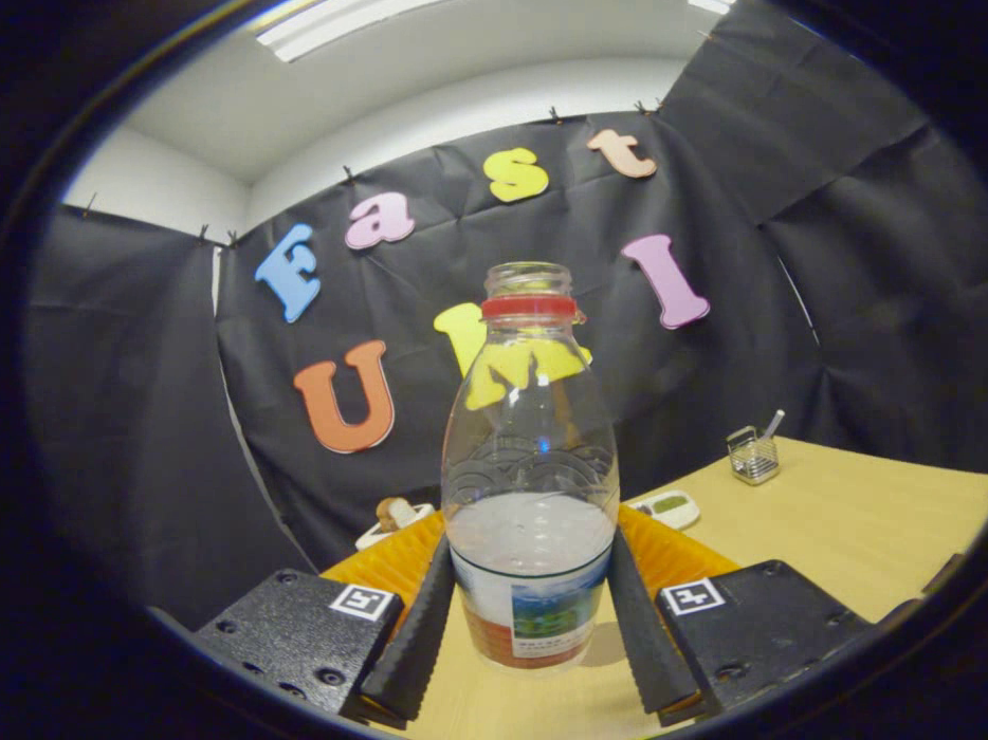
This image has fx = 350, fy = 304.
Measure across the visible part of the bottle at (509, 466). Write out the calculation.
Real span ≈ 5.4 cm
Edges: (443, 466), (616, 466)
Span in the image = 616 − 443 = 173 px
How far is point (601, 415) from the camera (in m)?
0.11
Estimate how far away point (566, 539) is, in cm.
9.3
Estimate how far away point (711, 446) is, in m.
0.80
